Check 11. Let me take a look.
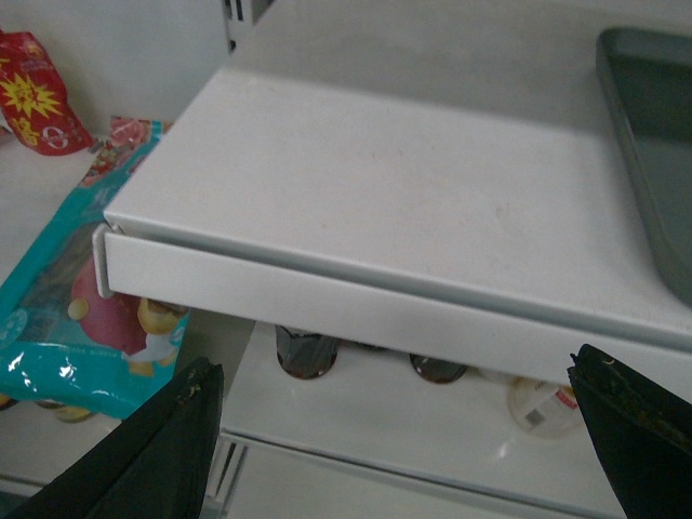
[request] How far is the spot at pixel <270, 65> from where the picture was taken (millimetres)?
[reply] 297mm
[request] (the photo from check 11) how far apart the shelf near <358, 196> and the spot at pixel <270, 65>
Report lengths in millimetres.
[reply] 140mm
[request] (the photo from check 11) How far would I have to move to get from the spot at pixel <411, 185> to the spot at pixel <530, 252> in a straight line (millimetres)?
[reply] 69mm
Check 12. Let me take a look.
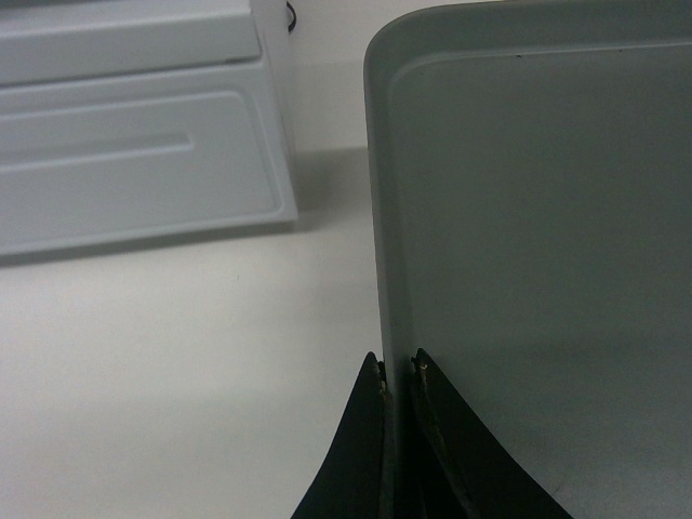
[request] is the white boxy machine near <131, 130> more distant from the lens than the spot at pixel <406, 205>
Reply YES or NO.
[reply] YES
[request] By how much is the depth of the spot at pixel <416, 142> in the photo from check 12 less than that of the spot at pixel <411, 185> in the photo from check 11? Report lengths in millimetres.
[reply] 81mm
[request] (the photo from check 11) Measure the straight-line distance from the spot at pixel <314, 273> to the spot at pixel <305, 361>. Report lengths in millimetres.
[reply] 268mm
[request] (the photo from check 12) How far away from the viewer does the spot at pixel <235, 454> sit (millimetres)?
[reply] 191mm
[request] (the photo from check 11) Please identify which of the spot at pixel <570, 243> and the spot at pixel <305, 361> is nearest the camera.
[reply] the spot at pixel <570, 243>
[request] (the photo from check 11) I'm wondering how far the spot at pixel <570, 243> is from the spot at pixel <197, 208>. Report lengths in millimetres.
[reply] 180mm
